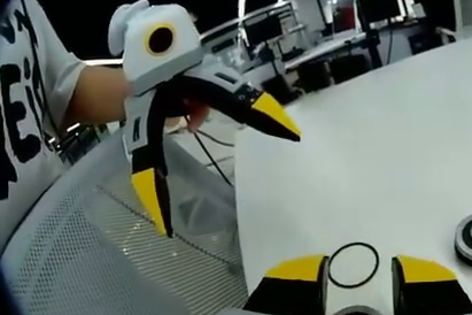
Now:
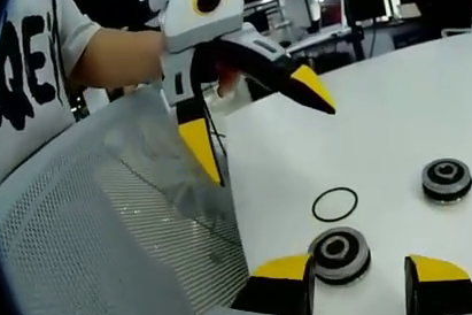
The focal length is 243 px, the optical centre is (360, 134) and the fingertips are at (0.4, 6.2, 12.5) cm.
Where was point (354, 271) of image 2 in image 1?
out of view
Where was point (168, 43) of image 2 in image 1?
[130, 86]
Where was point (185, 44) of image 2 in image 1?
[145, 86]
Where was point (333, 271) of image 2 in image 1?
out of view
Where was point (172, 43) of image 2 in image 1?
[134, 86]
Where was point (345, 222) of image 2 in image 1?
[363, 292]
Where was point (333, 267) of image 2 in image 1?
out of view
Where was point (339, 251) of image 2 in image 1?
out of view
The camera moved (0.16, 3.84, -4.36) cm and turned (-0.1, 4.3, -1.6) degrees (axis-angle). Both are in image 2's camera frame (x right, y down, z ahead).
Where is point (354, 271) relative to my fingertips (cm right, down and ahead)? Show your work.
In image 1: out of view, so can't triangulate
Estimated depth ≈ 13.7 cm
Right of the camera ≈ -0.4 cm
Down from the camera ≈ 8.7 cm
Offset = (right, down, depth) - fingertips = (-0.4, 8.7, 13.7) - (0.4, 6.2, 12.5) = (-0.8, 2.5, 1.2) cm
Is that point where the fingertips would close? no
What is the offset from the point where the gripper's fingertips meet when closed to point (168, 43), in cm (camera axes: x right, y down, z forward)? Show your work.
In image 1: (130, 86)
Lens distortion: too large to triangulate
Estimated depth ≈ 14.1 cm
Right of the camera ≈ -15.7 cm
Down from the camera ≈ -7.5 cm
Offset = (right, down, depth) - fingertips = (-15.7, -7.5, 14.1) - (0.4, 6.2, 12.5) = (-16.1, -13.7, 1.6) cm
Is that point where the fingertips would close? no
